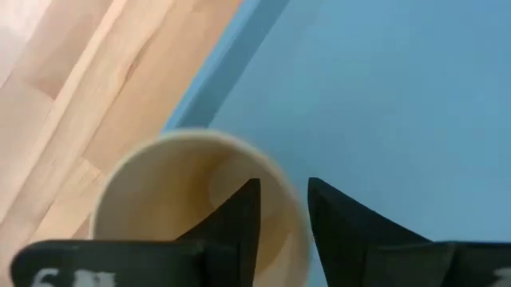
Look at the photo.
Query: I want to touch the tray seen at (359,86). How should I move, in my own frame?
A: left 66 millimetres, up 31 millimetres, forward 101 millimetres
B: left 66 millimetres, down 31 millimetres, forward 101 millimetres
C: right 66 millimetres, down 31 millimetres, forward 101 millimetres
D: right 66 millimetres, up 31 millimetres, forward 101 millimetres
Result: D
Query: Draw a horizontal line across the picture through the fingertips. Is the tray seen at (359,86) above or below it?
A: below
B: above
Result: B
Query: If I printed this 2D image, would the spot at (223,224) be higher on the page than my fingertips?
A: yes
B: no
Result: B
